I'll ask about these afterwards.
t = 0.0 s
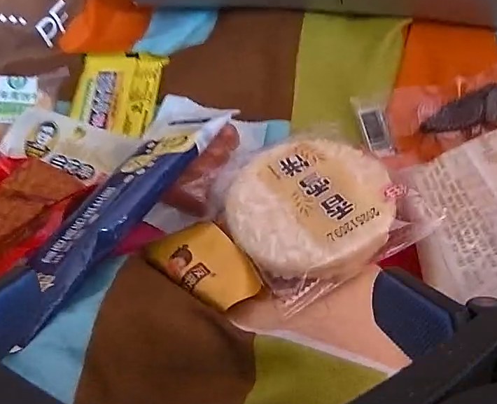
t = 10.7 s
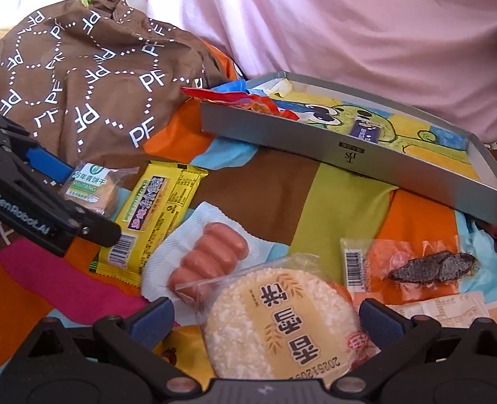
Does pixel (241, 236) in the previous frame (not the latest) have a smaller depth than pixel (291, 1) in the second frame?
yep
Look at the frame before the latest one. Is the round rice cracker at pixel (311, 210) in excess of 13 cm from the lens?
yep
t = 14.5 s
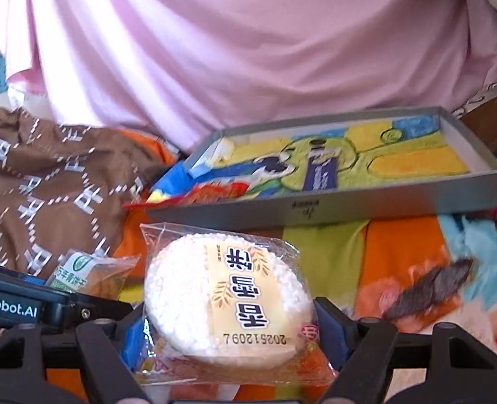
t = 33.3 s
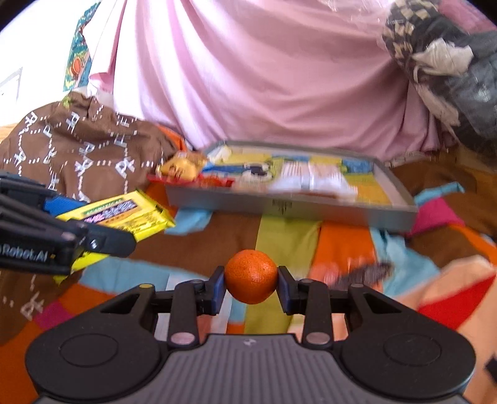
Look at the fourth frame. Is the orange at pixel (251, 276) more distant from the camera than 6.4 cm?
yep
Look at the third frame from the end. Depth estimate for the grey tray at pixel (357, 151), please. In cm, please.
approximately 24.2 cm
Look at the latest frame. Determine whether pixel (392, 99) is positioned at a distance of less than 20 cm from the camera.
nope
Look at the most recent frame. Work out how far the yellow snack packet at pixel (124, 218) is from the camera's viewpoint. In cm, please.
approximately 15.2 cm
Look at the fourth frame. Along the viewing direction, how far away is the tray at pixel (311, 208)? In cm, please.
approximately 26.7 cm
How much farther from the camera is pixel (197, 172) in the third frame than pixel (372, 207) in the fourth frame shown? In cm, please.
20.9 cm
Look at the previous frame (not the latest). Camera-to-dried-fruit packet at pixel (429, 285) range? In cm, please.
approximately 22.5 cm
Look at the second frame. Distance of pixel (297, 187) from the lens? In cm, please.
approximately 24.4 cm
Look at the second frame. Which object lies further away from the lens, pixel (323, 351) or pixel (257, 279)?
pixel (257, 279)
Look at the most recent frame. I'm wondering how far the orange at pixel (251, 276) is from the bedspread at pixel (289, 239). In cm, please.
approximately 13.9 cm
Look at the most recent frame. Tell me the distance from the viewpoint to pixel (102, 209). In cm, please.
approximately 15.0 cm
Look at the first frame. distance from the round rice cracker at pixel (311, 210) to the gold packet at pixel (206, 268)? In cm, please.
approximately 4.8 cm
